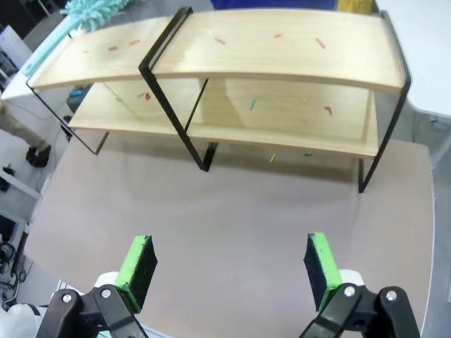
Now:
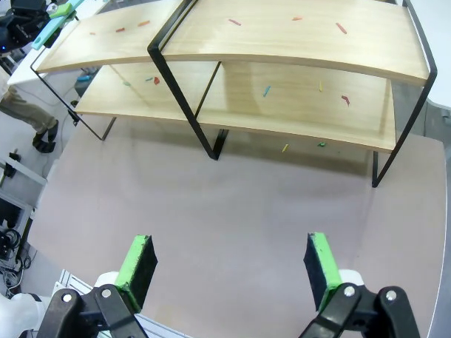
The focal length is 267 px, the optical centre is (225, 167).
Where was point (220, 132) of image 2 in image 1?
[210, 144]
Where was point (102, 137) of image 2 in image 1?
[95, 151]
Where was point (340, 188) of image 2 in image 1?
[326, 195]
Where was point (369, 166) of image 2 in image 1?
[355, 172]
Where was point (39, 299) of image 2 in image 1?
[37, 311]
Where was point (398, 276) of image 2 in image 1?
[386, 277]
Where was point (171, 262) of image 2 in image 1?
[165, 271]
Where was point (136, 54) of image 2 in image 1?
[128, 72]
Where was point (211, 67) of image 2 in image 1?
[199, 84]
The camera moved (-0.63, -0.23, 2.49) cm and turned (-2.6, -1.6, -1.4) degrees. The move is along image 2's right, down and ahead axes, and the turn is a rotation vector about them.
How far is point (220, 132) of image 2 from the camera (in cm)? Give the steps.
Same point in image 1: (210, 144)
Lens distortion: small
Corrected for the turn = (210, 144) rotated by (2.6, 1.6, 1.4) degrees = (218, 132)
Disparity in x = 218 − 220 = -2 px, too small to triangulate
Depth by eye ≈ 71.5 cm
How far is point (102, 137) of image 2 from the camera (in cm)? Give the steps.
Same point in image 1: (95, 151)
Lens distortion: too large to triangulate
Depth by eye ≈ 81.9 cm
